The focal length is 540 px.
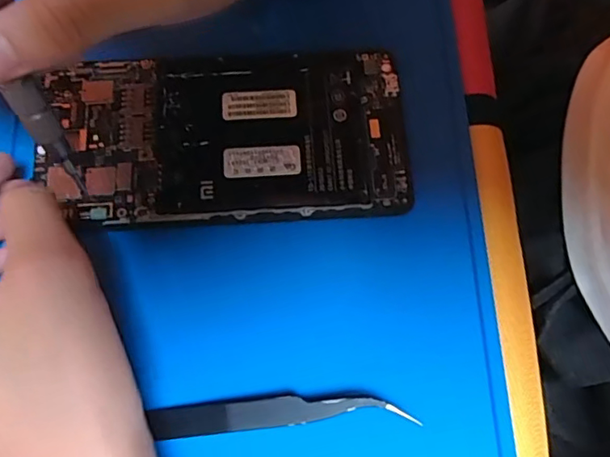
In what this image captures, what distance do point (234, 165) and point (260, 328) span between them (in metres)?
0.064

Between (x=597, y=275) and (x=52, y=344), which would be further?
(x=597, y=275)

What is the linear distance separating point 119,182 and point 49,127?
4.1 cm

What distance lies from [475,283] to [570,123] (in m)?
0.193

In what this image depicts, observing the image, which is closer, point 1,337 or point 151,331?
point 1,337

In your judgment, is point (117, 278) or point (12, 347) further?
point (117, 278)

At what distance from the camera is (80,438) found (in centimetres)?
14.1

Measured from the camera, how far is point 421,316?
20.6 centimetres

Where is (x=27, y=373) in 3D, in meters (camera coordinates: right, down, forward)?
(-0.073, 0.038, 0.143)

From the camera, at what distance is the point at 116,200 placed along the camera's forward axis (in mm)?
205

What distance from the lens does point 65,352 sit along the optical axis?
0.481 ft

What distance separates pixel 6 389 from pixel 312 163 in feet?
0.424

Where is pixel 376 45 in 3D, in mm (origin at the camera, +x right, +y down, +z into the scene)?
(31, -79, 232)

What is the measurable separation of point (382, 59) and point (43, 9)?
0.137 metres

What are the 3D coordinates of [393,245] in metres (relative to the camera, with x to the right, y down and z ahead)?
(0.034, 0.007, 0.213)

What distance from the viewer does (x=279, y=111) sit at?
0.728ft

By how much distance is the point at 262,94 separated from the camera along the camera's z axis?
0.223 metres

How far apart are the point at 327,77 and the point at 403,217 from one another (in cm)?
6.7

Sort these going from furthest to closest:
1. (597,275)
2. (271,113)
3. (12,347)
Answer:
(597,275) > (271,113) > (12,347)

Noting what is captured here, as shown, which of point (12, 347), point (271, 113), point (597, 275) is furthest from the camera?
point (597, 275)

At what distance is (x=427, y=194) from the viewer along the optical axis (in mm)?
215

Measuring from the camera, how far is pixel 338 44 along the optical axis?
0.233 meters

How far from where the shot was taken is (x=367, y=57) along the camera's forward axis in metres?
0.228
